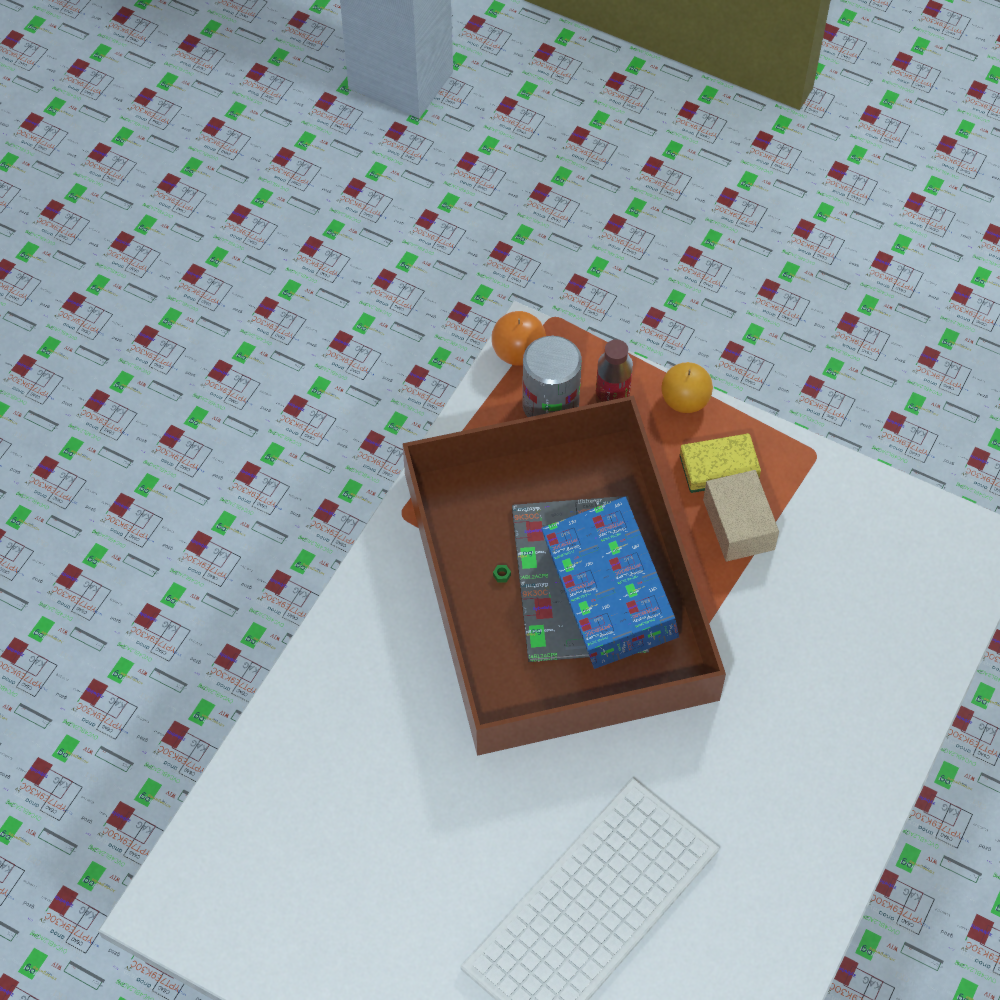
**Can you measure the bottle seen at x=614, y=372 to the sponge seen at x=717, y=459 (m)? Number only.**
0.17

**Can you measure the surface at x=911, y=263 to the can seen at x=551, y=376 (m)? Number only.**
1.56

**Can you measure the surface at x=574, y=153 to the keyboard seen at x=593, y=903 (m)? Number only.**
2.07

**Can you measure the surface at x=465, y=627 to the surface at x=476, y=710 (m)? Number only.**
0.11

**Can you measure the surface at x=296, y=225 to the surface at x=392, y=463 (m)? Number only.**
0.58

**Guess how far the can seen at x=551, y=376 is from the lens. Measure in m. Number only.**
2.52

